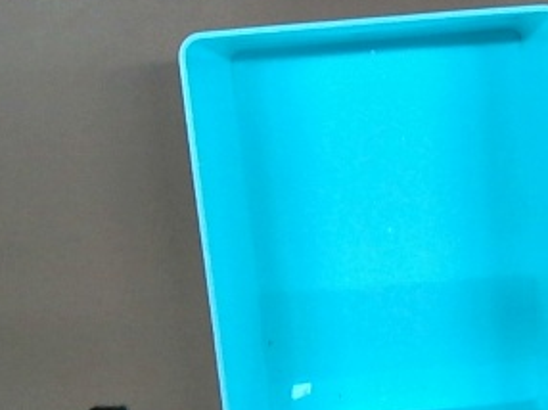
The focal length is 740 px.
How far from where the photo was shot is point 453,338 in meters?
0.576

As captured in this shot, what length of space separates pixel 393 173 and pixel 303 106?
0.278 feet

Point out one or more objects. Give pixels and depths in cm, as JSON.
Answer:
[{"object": "bin", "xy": [215, 271], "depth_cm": 49.5}]

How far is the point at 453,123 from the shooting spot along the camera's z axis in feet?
1.788

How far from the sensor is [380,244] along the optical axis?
57.1cm

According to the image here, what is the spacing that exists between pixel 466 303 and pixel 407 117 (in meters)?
0.153

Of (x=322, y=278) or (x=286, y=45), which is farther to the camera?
(x=322, y=278)

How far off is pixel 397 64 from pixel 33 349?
0.364m

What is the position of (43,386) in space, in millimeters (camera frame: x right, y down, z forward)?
(-179, 143, 637)

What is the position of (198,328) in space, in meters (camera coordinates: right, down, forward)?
(-0.057, 0.096, 0.608)

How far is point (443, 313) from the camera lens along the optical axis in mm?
574

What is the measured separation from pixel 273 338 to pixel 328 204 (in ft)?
0.381

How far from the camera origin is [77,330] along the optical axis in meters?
0.623

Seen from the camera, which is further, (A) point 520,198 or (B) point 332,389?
(B) point 332,389

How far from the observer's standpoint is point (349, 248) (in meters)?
0.576

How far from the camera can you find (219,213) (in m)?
0.509

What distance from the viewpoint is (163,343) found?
2.016 feet
